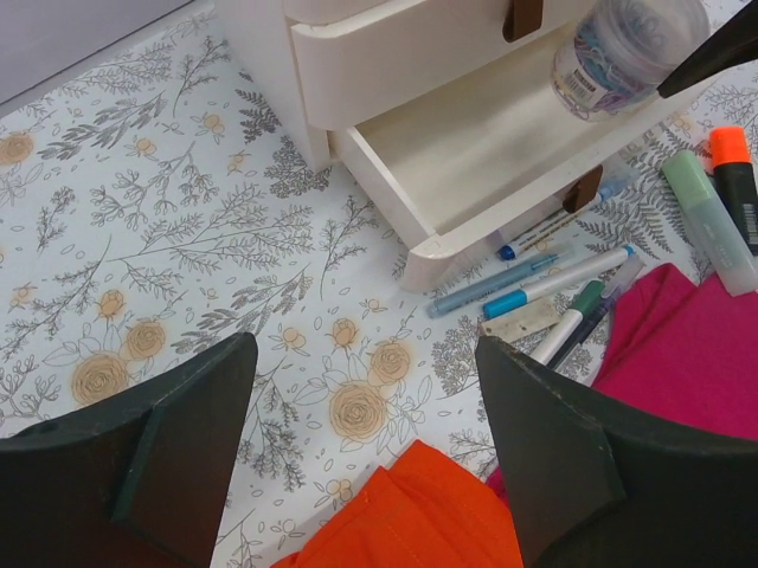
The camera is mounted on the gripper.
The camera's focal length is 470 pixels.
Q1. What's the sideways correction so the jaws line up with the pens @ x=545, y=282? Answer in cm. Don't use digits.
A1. right: thirteen centimetres

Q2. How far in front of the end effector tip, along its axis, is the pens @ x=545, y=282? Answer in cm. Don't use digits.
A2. fourteen centimetres

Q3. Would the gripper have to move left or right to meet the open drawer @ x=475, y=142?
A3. right

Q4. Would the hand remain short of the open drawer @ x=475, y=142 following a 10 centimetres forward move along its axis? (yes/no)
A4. yes

